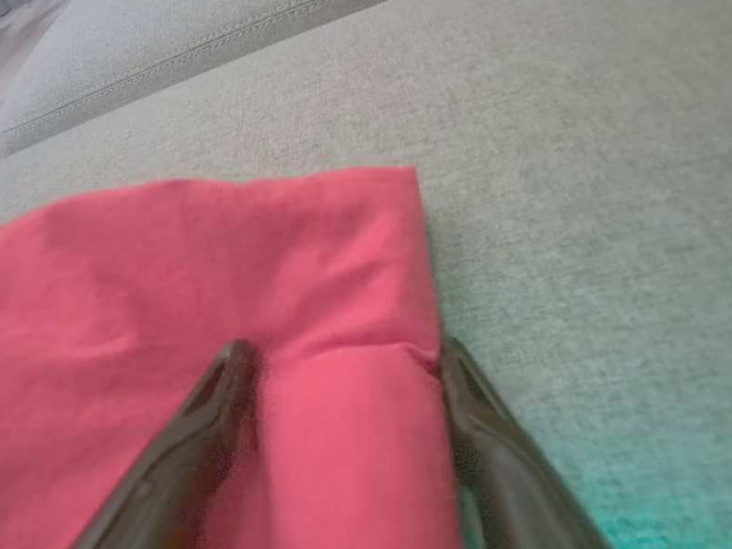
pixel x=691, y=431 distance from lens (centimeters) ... 7.7
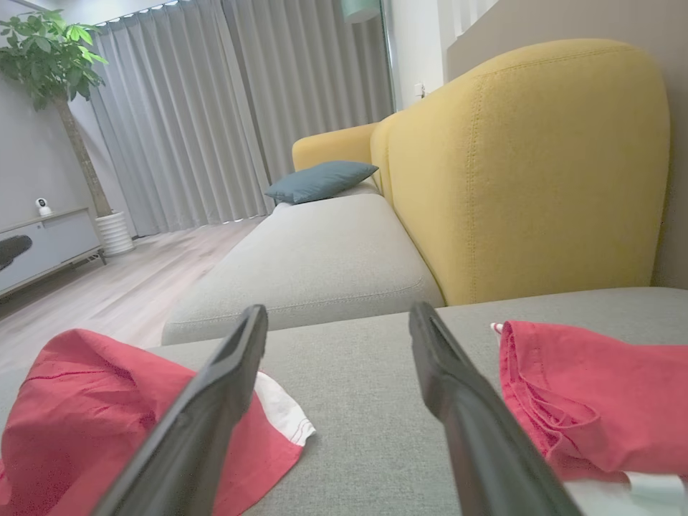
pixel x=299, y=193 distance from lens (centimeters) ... 169.4
